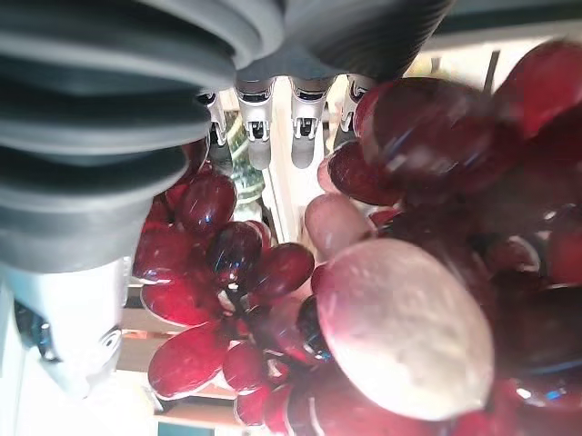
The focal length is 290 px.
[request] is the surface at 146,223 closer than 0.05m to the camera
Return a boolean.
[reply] False
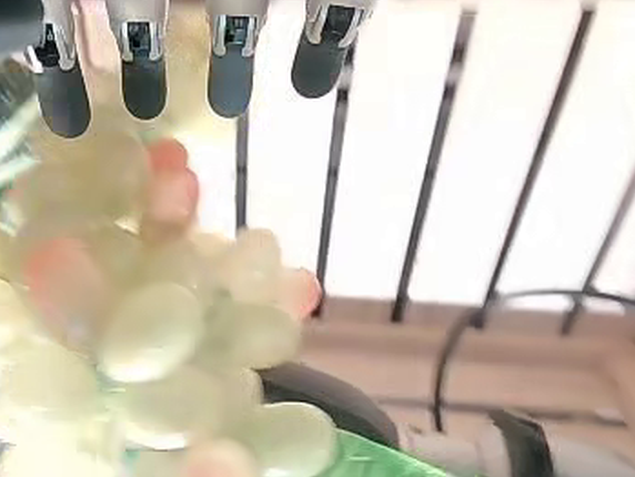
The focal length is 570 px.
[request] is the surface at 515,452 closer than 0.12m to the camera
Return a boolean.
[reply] False
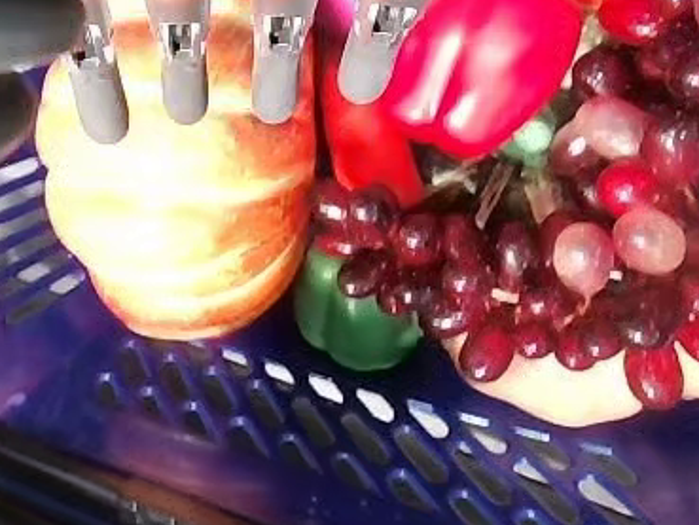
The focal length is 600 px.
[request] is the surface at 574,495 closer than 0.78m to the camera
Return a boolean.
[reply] True
